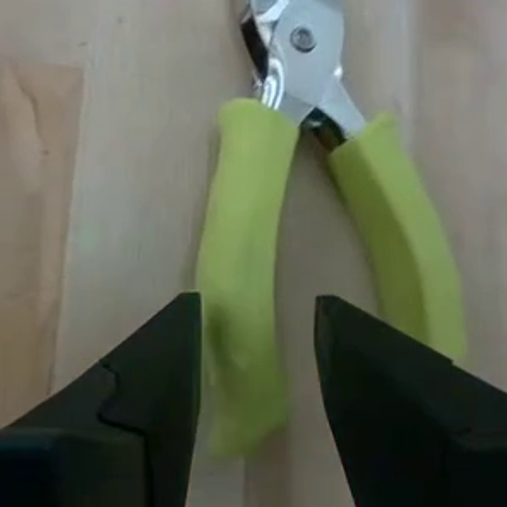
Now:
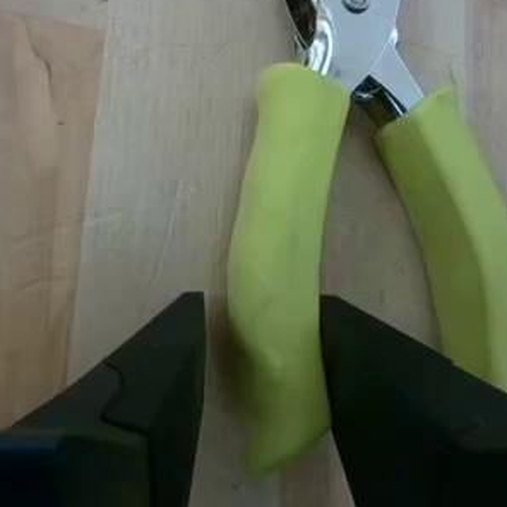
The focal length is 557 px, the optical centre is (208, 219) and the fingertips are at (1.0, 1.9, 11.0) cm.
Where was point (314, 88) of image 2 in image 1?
[267, 119]
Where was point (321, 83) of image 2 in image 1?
[273, 115]
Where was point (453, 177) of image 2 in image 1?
[392, 193]
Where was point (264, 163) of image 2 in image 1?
[226, 185]
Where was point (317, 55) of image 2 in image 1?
[271, 90]
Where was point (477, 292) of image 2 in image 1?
[415, 292]
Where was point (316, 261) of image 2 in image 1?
[270, 270]
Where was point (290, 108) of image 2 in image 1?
[246, 137]
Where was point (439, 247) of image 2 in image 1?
[383, 255]
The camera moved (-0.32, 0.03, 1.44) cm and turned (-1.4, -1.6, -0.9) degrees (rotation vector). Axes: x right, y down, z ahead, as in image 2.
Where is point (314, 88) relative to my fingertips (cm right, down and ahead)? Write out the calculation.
Match in image 1: (267, 119)
Lens distortion: small
Without the rotation = (267, 119) rotated by (1.4, 1.6, 0.9) degrees = (285, 106)
Disparity in x = 285 − 314 = -29 px
Pixels from centre = 285 − 208 = 77 px
Depth = (focal length × move right − pixels from centre × move ahead) ÷ disparity = (557 × (-0.32) − 77 × 1.44) ÷ (-29) = (-178.24 − 110.88) ÷ (-29) = -289.12 ÷ (-29) = 10.0 cm
Right of the camera = (x − centre x) × depth ÷ focal length = (314 − 208) × 10.0 ÷ 557 = 1.9 cm
Down from the camera = (y − centre y) × depth ÷ focal length = (88 − 219) × 10.0 ÷ 557 = -2.4 cm
From the fingertips = (right, down, depth) − fingertips = (1.9, -2.4, 10.0) − (1.0, 1.9, 11.0) = (0.9, -4.3, -1.0) cm
Between the fingers? no
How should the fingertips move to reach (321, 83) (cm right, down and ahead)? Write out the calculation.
Match in image 1: (273, 115)
Lens distortion: small
Without the rotation = (273, 115) rotated by (1.4, 1.6, 0.9) degrees = (291, 102)
Disparity in x = 291 − 321 = -30 px
Pixels from centre = 291 − 208 = 83 px
Depth = (focal length × move right − pixels from centre × move ahead) ÷ disparity = (557 × (-0.32) − 83 × 1.44) ÷ (-30) = (-178.24 − 119.52) ÷ (-30) = -297.76 ÷ (-30) = 9.9 cm
Right of the camera = (x − centre x) × depth ÷ focal length = (321 − 208) × 9.9 ÷ 557 = 2.0 cm
Down from the camera = (y − centre y) × depth ÷ focal length = (83 − 219) × 9.9 ÷ 557 = -2.4 cm
From the fingertips = (right, down, depth) − fingertips = (2.0, -2.4, 9.9) − (1.0, 1.9, 11.0) = (1.0, -4.3, -1.1) cm
Between the fingers? no
